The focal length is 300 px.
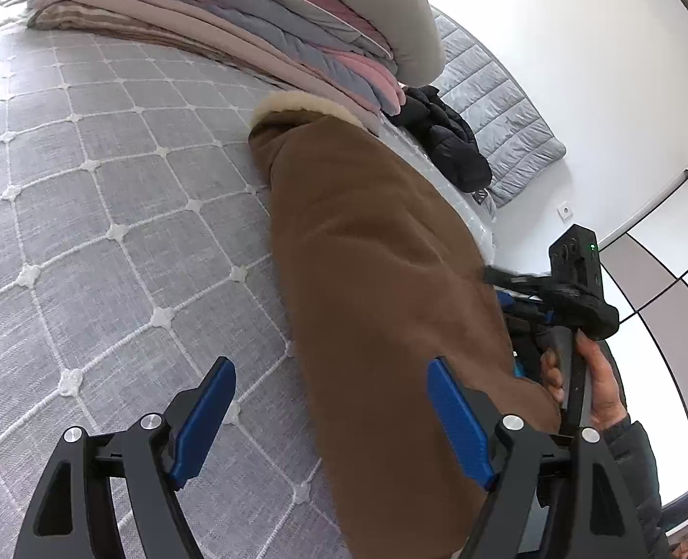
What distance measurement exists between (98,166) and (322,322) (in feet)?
0.722

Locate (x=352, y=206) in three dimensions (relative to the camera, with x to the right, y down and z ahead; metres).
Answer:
(0.006, -0.050, 0.204)

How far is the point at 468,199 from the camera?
114.9cm

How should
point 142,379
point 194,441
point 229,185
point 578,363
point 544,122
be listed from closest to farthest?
point 194,441
point 142,379
point 578,363
point 229,185
point 544,122

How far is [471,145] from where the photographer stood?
1061 millimetres

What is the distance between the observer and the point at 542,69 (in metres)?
1.180

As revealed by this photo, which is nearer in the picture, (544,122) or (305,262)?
(305,262)

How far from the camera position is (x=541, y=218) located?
1.618m

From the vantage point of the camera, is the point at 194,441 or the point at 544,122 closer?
the point at 194,441

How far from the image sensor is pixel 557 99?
4.066 ft

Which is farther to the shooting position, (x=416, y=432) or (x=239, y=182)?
(x=239, y=182)

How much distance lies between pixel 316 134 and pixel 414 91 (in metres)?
1.057

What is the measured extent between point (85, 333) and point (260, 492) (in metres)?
0.143

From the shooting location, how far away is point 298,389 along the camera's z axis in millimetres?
212

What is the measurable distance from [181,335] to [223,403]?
0.093 metres

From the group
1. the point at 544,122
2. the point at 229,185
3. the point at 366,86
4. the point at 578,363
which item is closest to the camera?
the point at 578,363

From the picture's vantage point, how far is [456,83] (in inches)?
53.74

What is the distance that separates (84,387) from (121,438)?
0.287ft

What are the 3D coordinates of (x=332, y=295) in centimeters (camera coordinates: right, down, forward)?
(-0.7, 0.9, 18.1)

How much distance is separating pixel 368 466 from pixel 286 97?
0.331 m

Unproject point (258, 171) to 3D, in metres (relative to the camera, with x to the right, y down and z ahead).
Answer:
(-0.093, -0.120, 0.310)

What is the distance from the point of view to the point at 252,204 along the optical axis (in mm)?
277

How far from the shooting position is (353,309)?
17.4 centimetres
